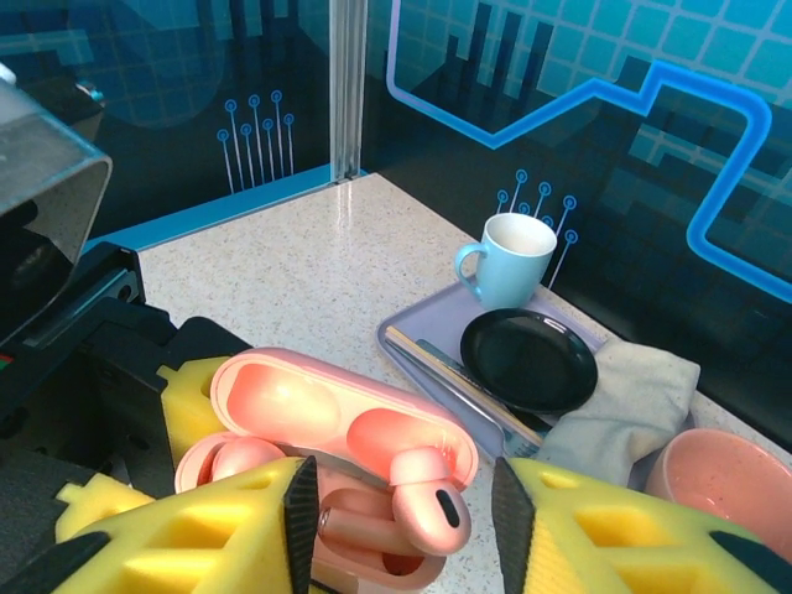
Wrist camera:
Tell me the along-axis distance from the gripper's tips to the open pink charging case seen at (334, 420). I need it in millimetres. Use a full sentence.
For the fingertips to be even with the open pink charging case seen at (334, 420), the arm must advance 13 millimetres.

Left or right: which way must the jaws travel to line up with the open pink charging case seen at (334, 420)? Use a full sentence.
In the photo, the open pink charging case seen at (334, 420) is found to the left of the gripper.

